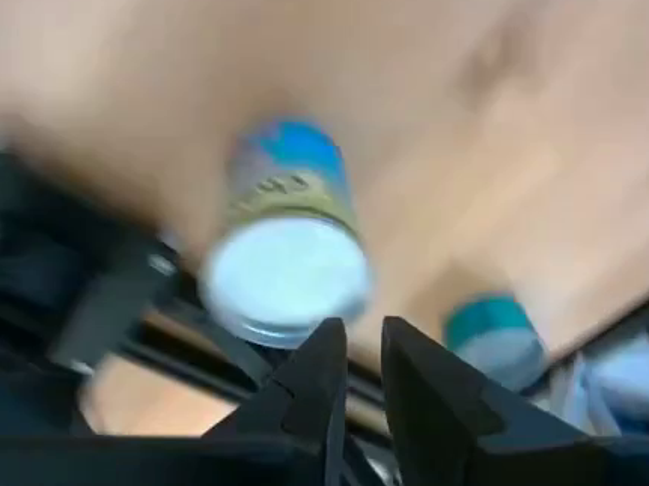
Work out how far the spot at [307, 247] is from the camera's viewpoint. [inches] The depth is 7.6 inches.
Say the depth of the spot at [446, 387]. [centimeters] Its depth is about 7.2 centimeters.
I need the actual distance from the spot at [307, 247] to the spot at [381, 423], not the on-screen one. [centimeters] My estimate is 25.8 centimeters.
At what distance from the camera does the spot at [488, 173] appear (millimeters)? I'd say 289 millimeters.
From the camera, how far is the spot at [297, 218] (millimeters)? Close to 186 millimeters.
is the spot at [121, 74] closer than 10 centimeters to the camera no
